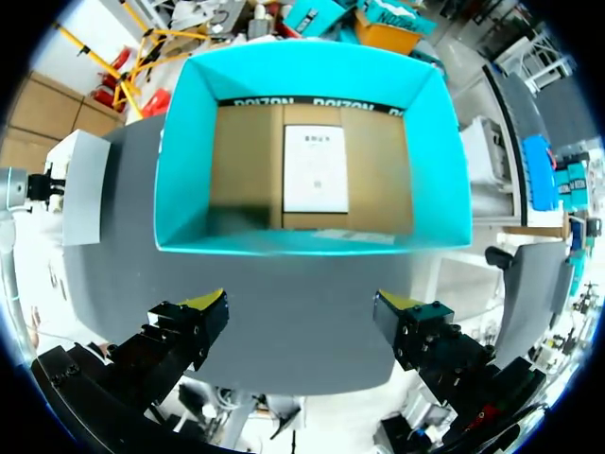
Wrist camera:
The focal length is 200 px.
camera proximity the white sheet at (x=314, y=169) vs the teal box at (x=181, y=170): The teal box.
